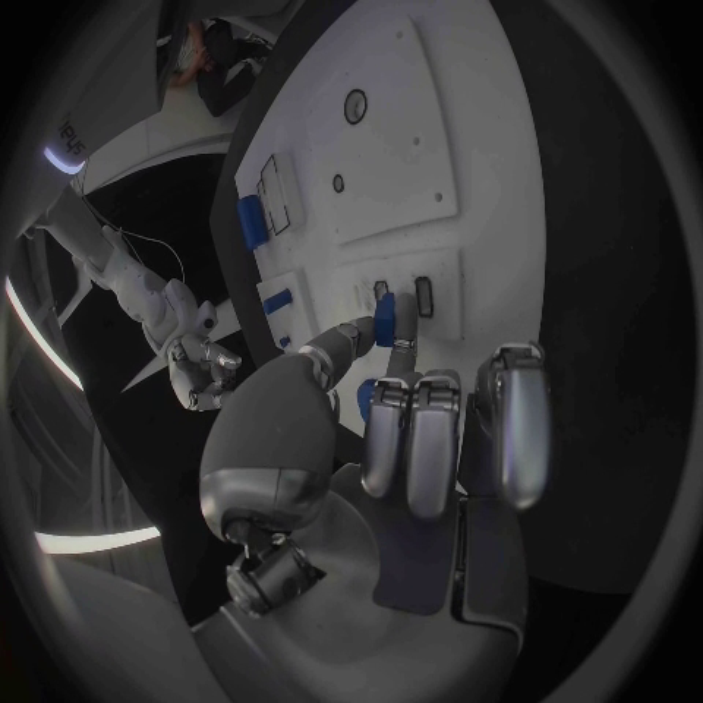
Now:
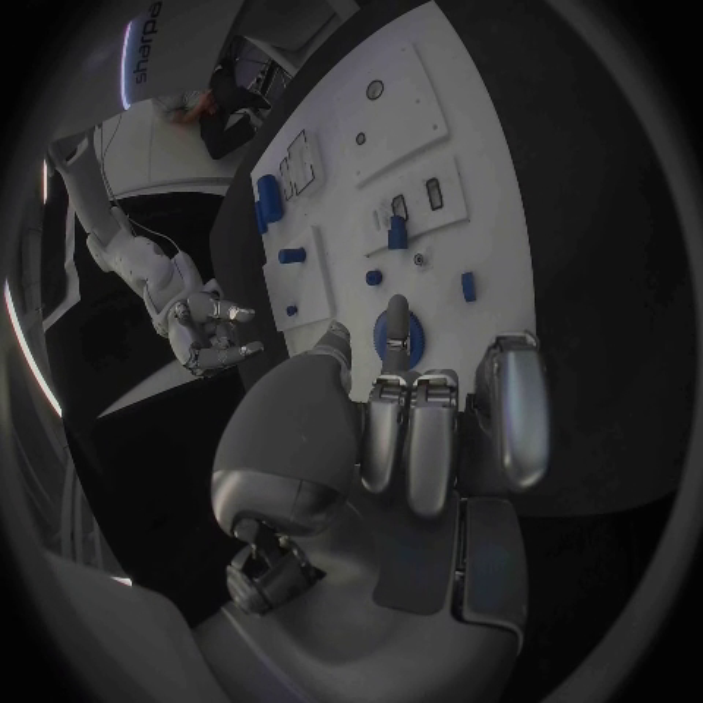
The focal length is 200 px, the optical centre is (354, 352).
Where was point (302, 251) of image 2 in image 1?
[288, 293]
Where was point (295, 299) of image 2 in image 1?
[287, 332]
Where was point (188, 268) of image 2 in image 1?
[179, 301]
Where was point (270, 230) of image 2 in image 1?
[259, 251]
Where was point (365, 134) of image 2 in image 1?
[343, 178]
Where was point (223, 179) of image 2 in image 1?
[226, 135]
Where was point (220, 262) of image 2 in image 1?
[221, 251]
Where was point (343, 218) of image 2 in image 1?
[326, 273]
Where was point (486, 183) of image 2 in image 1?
[497, 302]
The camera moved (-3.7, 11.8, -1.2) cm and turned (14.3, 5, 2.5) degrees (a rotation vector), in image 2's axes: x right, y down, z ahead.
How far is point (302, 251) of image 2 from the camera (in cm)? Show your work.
Same point in image 1: (288, 293)
Lens distortion: too large to triangulate
Estimated depth ~ 25.6 cm
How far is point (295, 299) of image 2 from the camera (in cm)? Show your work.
Same point in image 1: (287, 332)
Lens distortion: too large to triangulate
Estimated depth ~ 29.8 cm
